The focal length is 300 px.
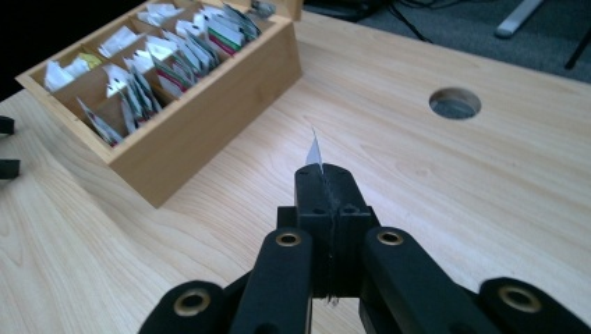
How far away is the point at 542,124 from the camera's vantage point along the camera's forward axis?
0.927 feet

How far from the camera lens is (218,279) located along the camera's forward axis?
0.244 metres

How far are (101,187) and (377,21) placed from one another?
5.417 feet

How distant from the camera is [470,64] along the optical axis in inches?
13.62

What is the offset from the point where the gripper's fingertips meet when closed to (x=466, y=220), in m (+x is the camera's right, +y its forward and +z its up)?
(0.128, 0.128, -0.036)

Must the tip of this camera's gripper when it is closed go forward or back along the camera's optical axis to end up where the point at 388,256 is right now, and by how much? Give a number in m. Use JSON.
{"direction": "back", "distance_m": 0.047}

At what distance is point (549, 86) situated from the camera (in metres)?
0.308

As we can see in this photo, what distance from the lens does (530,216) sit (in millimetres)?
234

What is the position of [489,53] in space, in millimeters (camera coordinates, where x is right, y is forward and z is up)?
(863, 1331, 502)

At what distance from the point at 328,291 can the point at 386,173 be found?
0.689ft

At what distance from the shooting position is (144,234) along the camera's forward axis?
280 millimetres

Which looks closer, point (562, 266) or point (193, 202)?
point (562, 266)

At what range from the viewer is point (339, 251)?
0.081 metres

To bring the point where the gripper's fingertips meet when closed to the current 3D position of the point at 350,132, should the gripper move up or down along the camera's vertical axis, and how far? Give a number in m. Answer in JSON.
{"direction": "up", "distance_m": 0.042}

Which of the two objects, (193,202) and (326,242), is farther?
(193,202)

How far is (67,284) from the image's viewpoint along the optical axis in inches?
10.34

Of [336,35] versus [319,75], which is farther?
[336,35]

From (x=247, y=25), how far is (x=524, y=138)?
286 millimetres

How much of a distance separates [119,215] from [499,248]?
335mm

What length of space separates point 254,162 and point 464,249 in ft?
0.659

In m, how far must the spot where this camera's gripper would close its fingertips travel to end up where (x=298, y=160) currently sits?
0.191

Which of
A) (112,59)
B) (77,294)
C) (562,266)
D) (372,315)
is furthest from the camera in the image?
(112,59)

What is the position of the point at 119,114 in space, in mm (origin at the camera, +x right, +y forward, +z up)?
(-176, 302, 52)

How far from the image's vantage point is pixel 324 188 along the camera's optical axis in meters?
0.097

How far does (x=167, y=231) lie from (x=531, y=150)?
1.104 ft

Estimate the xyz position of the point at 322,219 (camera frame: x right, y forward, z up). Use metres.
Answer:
(0.007, 0.081, -0.014)

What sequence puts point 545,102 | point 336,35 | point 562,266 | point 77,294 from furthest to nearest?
point 336,35, point 545,102, point 77,294, point 562,266
